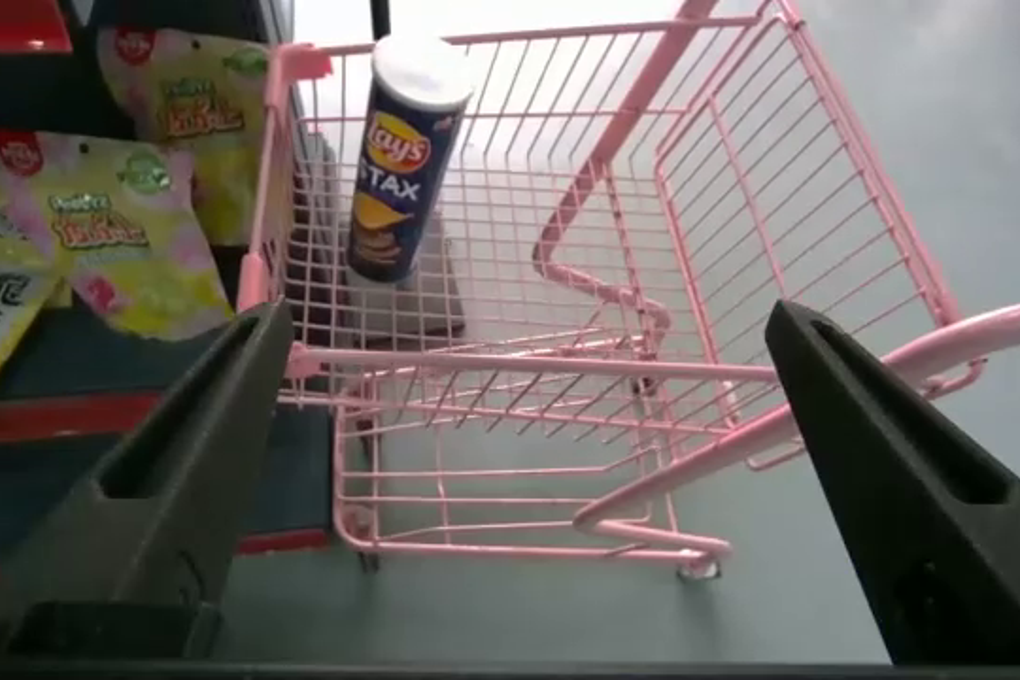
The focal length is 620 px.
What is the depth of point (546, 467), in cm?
112.3
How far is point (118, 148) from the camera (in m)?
0.480
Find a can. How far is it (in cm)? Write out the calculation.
Pixel: (391, 161)
Edge pixels: (360, 154), (446, 166)
Size in the image = √((446 - 360)² + (166 - 154)²) = 87 px
Physical size ≈ 6.3 cm
Depth = focal length · physical size / size in the image = 620 · 6.3 / 87 = 44.9 cm
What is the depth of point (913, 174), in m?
1.665
